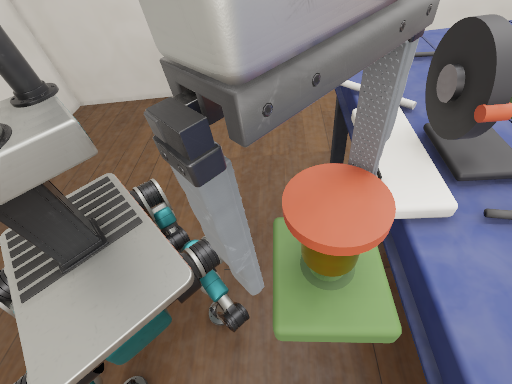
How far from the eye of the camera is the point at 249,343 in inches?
37.85

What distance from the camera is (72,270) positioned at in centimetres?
66.6

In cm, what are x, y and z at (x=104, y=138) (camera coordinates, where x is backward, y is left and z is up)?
(-203.6, 116.1, 41.0)

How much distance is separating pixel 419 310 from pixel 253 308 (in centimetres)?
79.7

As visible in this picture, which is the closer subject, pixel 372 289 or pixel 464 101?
pixel 372 289

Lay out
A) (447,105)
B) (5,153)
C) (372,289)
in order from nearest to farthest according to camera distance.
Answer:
(372,289), (447,105), (5,153)

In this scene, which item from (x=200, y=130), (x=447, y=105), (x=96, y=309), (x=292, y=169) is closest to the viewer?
(x=200, y=130)

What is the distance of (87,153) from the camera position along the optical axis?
19.66 inches

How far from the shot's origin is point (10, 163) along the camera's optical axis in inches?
16.86

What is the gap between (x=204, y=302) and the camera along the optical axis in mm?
1083

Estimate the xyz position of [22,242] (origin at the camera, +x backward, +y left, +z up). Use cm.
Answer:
(-75.0, 65.9, -14.3)

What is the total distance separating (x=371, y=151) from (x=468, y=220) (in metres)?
0.256

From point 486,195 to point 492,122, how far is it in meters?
0.123

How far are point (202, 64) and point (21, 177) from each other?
531mm

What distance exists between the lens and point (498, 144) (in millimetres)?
418

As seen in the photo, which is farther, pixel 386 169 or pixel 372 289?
pixel 386 169

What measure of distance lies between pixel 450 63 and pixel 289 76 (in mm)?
400

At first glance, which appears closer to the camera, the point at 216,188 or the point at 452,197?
the point at 216,188

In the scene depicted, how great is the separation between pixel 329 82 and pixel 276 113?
2.8 centimetres

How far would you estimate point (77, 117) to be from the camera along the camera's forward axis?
232.9 centimetres

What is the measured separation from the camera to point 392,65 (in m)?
0.164

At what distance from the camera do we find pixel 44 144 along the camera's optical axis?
1.465 ft

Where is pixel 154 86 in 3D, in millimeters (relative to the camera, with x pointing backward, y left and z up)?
(-2305, 880, 915)
